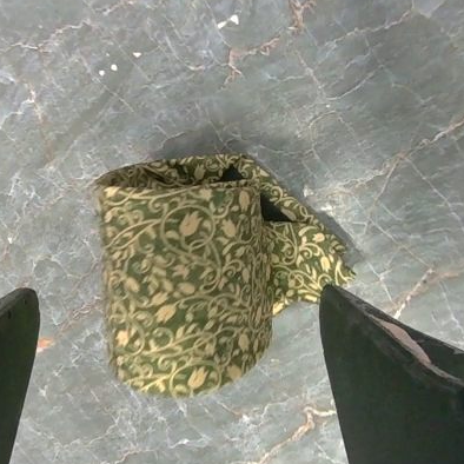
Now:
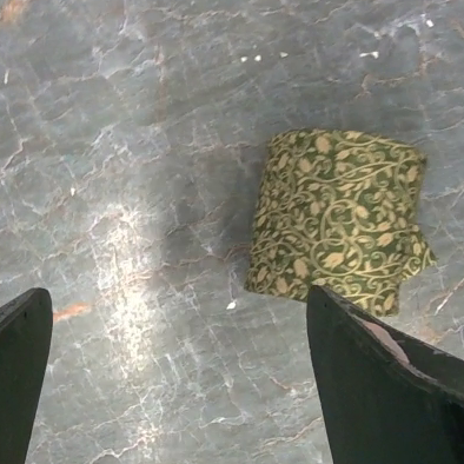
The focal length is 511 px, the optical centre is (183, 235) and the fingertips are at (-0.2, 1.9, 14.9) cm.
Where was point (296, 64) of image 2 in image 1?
[152, 61]
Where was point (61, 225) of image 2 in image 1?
[12, 271]
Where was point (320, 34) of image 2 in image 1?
[167, 16]
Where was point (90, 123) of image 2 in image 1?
[1, 175]
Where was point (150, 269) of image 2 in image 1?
[86, 303]
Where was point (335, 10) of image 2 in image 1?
out of view
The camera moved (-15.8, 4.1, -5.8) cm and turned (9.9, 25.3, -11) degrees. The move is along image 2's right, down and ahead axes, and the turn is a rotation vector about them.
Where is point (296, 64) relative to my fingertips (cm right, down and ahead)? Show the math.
Same point in image 1: (152, 61)
Lens distortion: small
Corrected for the turn = (152, 61) rotated by (-9.9, -25.3, 11) degrees = (-59, 115)
Disparity in x = -59 − 296 = -355 px
Pixels from centre = -59 − 183 = -242 px
Depth = (focal length × move right − pixels from centre × move ahead) / disparity = (511 × (-15.8) − (-242) × (-5.8)) / (-355) = (-8073.8 − 1403.6) / (-355) = -9477.4 / (-355) = 26.7 cm
Right of the camera = (x − centre x) × depth / focal length = (296 − 183) × 26.7 / 511 = 5.9 cm
Down from the camera = (y − centre y) × depth / focal length = (64 − 235) × 26.7 / 511 = -8.9 cm
Offset = (right, down, depth) − fingertips = (5.9, -8.9, 26.7) − (-0.2, 1.9, 14.9) = (6.1, -10.8, 11.8) cm
Would closing now pinch that exact spot? no
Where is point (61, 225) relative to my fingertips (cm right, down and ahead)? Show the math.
Same point in image 1: (12, 271)
Lens distortion: small
Corrected for the turn = (12, 271) rotated by (-9.9, -25.3, 11) degrees = (-332, 317)
Disparity in x = -332 − 61 = -393 px
Pixels from centre = -332 − 183 = -515 px
Depth = (focal length × move right − pixels from centre × move ahead) / disparity = (511 × (-15.8) − (-515) × (-5.8)) / (-393) = (-8073.8 − 2987) / (-393) = -11060.8 / (-393) = 28.1 cm
Right of the camera = (x − centre x) × depth / focal length = (61 − 183) × 28.1 / 511 = -6.7 cm
Down from the camera = (y − centre y) × depth / focal length = (225 − 235) × 28.1 / 511 = -0.5 cm
Offset = (right, down, depth) − fingertips = (-6.7, -0.5, 28.1) − (-0.2, 1.9, 14.9) = (-6.5, -2.4, 13.2) cm
Would closing now pinch that exact spot? no
